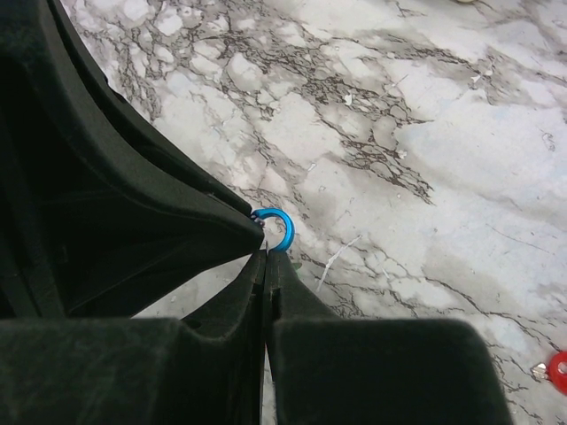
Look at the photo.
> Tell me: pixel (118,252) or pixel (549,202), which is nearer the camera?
Pixel (118,252)
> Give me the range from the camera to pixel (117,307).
Around 11.6 cm
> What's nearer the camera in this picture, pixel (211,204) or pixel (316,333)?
Pixel (316,333)
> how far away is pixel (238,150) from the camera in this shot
Around 24.7 cm
